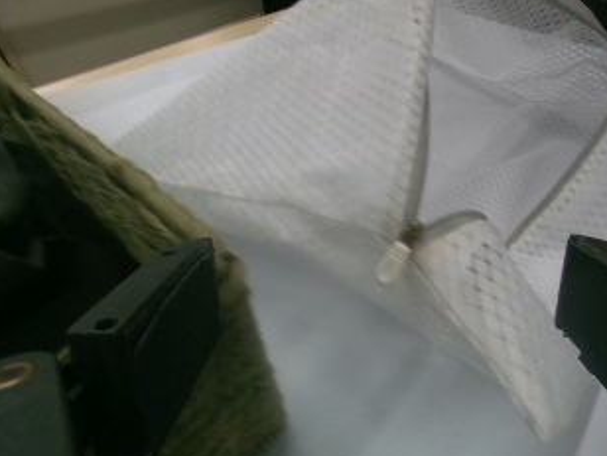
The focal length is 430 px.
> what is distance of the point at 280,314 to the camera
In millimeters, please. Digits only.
240
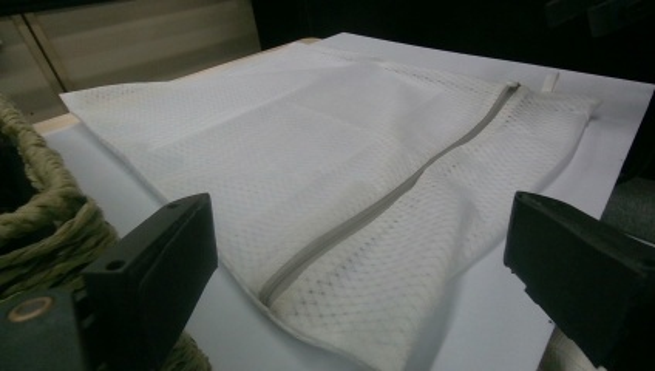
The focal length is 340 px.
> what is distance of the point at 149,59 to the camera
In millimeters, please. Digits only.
1331
